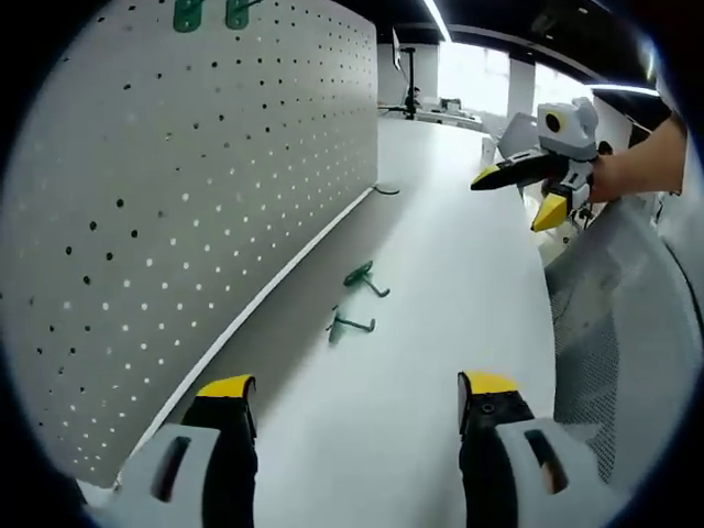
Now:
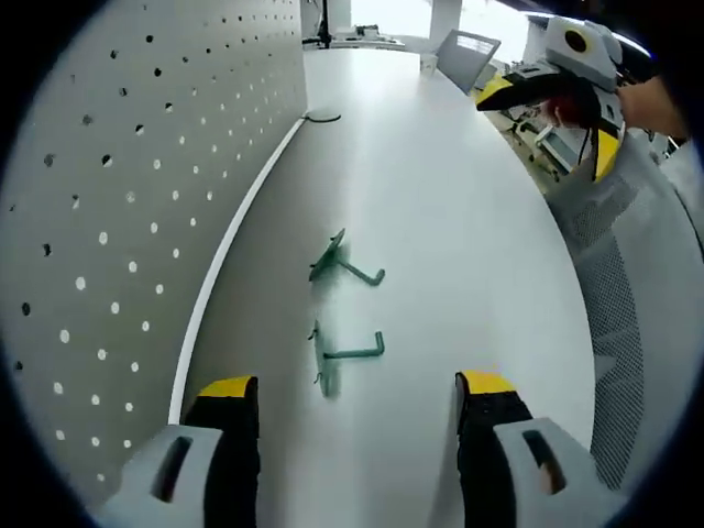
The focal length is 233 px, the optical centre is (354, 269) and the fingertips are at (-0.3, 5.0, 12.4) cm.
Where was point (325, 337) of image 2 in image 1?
[341, 313]
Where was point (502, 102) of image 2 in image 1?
[492, 184]
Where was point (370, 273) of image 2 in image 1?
[380, 289]
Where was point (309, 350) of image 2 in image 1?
[329, 317]
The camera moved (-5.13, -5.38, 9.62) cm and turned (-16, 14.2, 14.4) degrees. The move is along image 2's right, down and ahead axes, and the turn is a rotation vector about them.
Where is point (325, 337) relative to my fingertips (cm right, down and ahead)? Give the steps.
Same point in image 1: (341, 313)
Lens distortion: small
Corrected for the turn = (341, 313) rotated by (16, -14.2, -14.4) degrees = (286, 258)
Shift in y = 258 − 337 = -79 px
Pixels from centre = 258 − 269 = -11 px
Depth = (focal length × move down − pixels from centre × move ahead) / shift = (233 × (-5.38) − (-11) × 9.62) / (-79) = (-1253.54 − (-105.82)) / (-79) = -1147.72 / (-79) = 14.5 cm
Right of the camera = (x − centre x) × depth / focal length = (325 − 354) × 14.5 / 233 = -1.8 cm
Down from the camera = (y − centre y) × depth / focal length = (337 − 269) × 14.5 / 233 = 4.2 cm
From the fingertips = (right, down, depth) − fingertips = (-1.8, 4.2, 14.5) − (-0.3, 5.0, 12.4) = (-1.5, -0.8, 2.1) cm
Is that point where the fingertips would close? no
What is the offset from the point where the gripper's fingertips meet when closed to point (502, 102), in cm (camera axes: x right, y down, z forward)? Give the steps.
Same point in image 1: (492, 184)
Lens distortion: too large to triangulate
Depth by eye ≈ 13.7 cm
Right of the camera ≈ 13.3 cm
Down from the camera ≈ -15.0 cm
From the fingertips = (right, down, depth) − fingertips = (13.3, -15.0, 13.7) − (-0.3, 5.0, 12.4) = (13.6, -20.0, 1.3) cm
Is that point where the fingertips would close? no
